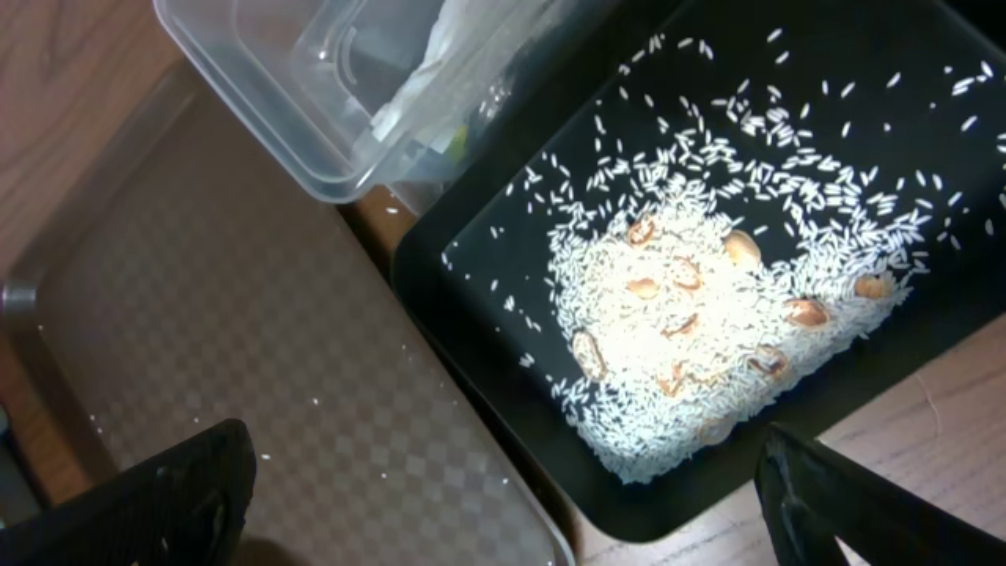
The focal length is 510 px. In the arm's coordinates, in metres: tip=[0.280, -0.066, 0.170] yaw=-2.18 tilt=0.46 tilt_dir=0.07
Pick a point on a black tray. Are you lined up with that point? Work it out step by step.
Black tray: at (868, 38)
Spot straight below the gripper: (602, 323)
Offset right in the picture ≈ 0.111 m
Offset up in the picture ≈ 0.130 m
Picture right, in the arm's axes = (cos(yaw), sin(yaw)) = (cos(-2.18), sin(-2.18)) = (-0.572, -0.820)
Picture up, in the arm's axes = (-sin(yaw), cos(yaw)) = (0.820, -0.572)
Move = offset right × picture right + offset up × picture up = 0.111 × (-0.572, -0.820) + 0.130 × (0.820, -0.572) = (0.043, -0.165) m
Target = tip + move = (0.280, -0.066) + (0.043, -0.165) = (0.323, -0.231) m
Length of the move = √(0.043² + (-0.165)²) = 0.171 m
Lined up (within 0.02 m)? 0.171 ≥ 0.02, so no
